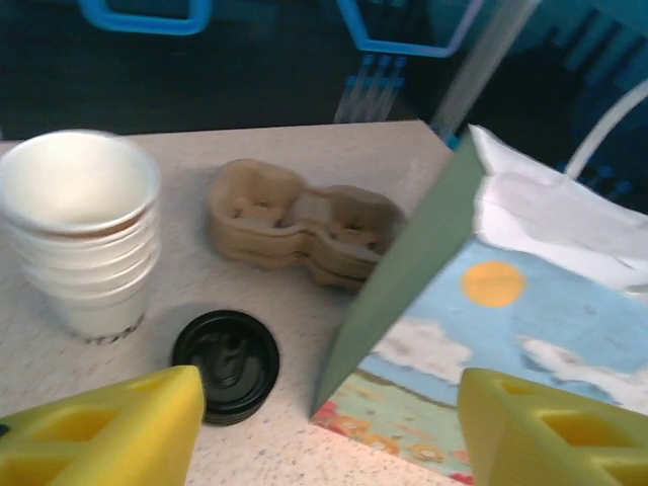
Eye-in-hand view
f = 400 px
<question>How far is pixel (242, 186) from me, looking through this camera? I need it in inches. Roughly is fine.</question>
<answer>Around 17 in.</answer>
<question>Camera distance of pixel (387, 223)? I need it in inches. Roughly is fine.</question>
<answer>Around 18 in.</answer>
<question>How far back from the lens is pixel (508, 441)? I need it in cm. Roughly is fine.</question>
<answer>Around 7 cm.</answer>
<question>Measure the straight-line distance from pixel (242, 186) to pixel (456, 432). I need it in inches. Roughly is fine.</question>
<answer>Around 12 in.</answer>
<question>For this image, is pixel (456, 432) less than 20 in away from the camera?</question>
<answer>Yes.</answer>
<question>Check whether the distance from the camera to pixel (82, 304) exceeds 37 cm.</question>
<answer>No.</answer>
